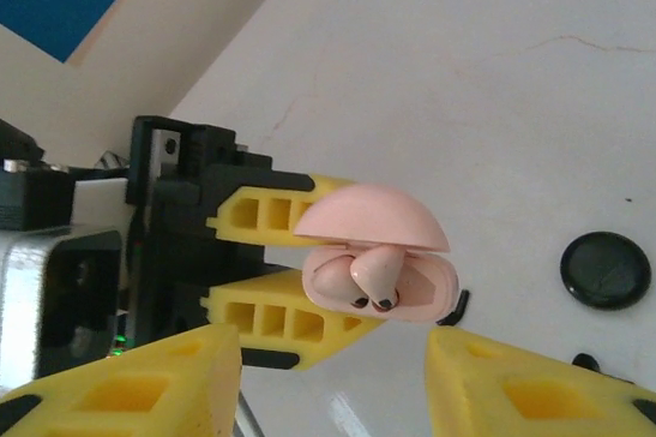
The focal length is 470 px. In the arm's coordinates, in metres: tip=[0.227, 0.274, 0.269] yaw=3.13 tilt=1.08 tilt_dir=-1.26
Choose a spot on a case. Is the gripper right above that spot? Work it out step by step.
Case: pixel (419, 299)
Going straight down, the gripper lands at: (545, 416)
Error right in the image ≈ 0.008 m (as if seen from straight overhead; perspective puts the point's pixel left of the landing spot)
Error up in the image ≈ 0.015 m
Image right, in the arm's axes = (cos(yaw), sin(yaw)) = (cos(3.13), sin(3.13)) = (-1.000, 0.012)
Image up, in the arm's axes = (-sin(yaw), cos(yaw)) = (-0.012, -1.000)
Move = error right × image right + error up × image up = 0.008 × (-1.000, 0.012) + 0.015 × (-0.012, -1.000) = (-0.008, -0.015) m
Target = tip + move = (0.227, 0.274) + (-0.008, -0.015) = (0.219, 0.259) m
Distance to move = √((-0.008)² + (-0.015)²) = 0.017 m
Lined up (within 0.02 m)? 0.017 < 0.02, so yes
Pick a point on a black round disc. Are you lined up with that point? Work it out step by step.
Black round disc: pixel (605, 269)
Going straight down, the gripper lands at: (545, 416)
Error right in the image ≈ 0.053 m
Error up in the image ≈ 0.079 m
Image right, in the arm's axes = (cos(yaw), sin(yaw)) = (cos(3.13), sin(3.13)) = (-1.000, 0.012)
Image up, in the arm's axes = (-sin(yaw), cos(yaw)) = (-0.012, -1.000)
Move = error right × image right + error up × image up = 0.053 × (-1.000, 0.012) + 0.079 × (-0.012, -1.000) = (-0.054, -0.078) m
Target = tip + move = (0.227, 0.274) + (-0.054, -0.078) = (0.173, 0.196) m
Distance to move = √((-0.054)² + (-0.078)²) = 0.095 m
Lined up (within 0.02 m)? 0.095 ≥ 0.02, so no
